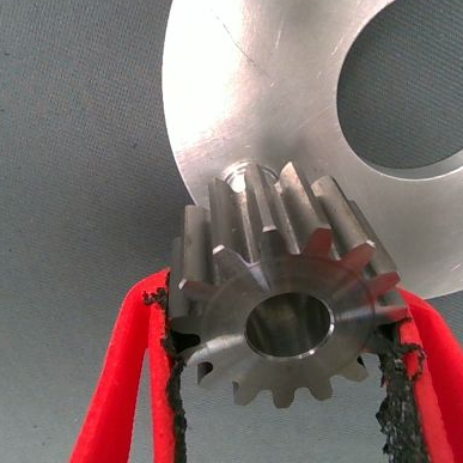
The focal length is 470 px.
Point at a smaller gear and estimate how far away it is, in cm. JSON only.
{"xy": [282, 276], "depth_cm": 7.6}
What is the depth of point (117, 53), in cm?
11.9
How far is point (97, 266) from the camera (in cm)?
14.6
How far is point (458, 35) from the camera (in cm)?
12.4
